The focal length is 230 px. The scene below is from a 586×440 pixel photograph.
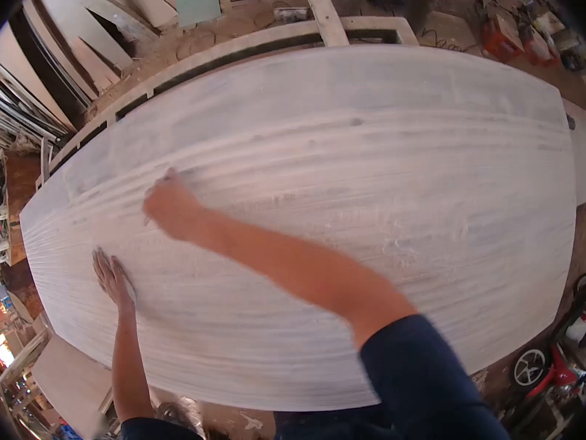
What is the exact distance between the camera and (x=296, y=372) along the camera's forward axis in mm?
360

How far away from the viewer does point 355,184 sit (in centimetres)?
30.4

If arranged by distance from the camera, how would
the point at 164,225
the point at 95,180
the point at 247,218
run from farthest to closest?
1. the point at 95,180
2. the point at 247,218
3. the point at 164,225

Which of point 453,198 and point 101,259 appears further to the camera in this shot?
point 101,259

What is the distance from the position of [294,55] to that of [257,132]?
14.1 centimetres

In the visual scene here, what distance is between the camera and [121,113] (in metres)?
0.393

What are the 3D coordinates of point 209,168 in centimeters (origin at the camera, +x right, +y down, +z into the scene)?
(-12.9, -7.9, 32.4)

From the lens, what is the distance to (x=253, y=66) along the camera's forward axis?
28.7cm

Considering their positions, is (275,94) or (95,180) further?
(95,180)

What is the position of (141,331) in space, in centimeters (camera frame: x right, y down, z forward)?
(-35.5, 26.1, 39.3)

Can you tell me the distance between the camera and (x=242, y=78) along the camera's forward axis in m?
0.294

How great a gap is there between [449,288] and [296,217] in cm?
29.0

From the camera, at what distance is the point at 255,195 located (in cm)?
32.3

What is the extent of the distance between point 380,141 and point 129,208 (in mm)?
459

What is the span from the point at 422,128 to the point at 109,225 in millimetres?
627

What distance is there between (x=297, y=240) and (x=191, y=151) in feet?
0.729

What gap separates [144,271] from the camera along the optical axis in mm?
373

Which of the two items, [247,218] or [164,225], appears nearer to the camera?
[164,225]

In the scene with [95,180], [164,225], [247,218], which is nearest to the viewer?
[164,225]

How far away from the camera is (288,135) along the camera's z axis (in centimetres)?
30.3

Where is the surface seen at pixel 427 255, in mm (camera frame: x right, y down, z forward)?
(212, 55, 307)

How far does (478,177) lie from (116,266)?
0.714 metres

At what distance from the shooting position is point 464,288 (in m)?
0.301
